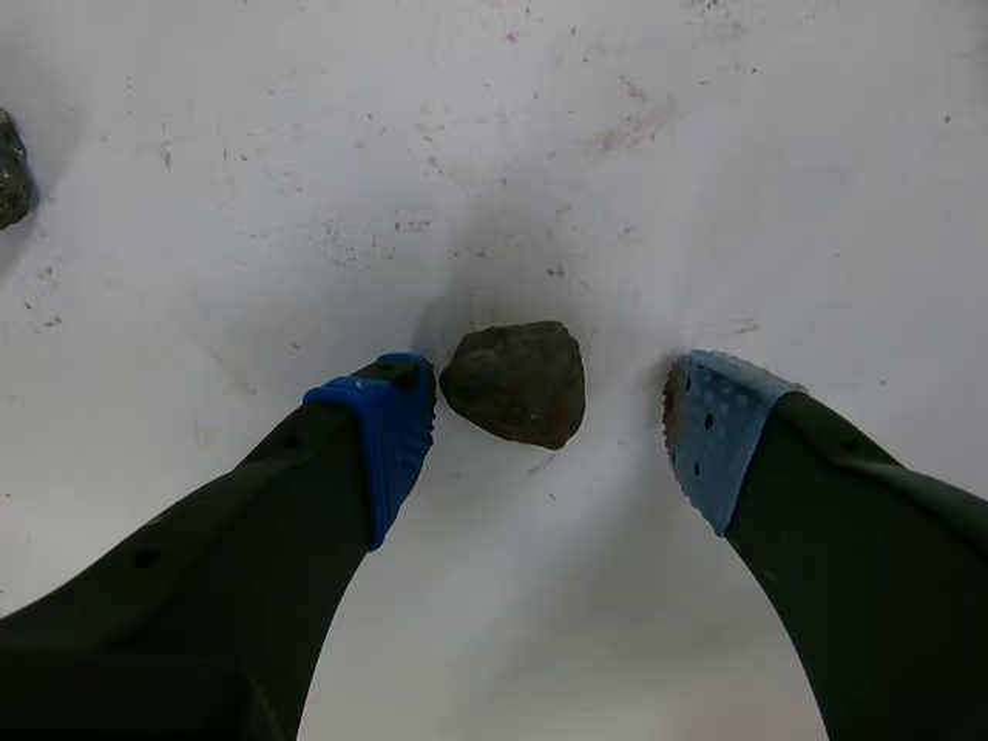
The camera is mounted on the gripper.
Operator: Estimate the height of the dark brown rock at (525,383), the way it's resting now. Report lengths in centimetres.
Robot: 1.9 cm
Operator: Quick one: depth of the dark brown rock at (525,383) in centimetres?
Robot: 9.7 cm
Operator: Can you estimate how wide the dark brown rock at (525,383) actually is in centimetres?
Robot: 2.5 cm
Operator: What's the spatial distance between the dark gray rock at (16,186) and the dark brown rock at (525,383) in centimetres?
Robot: 8.8 cm
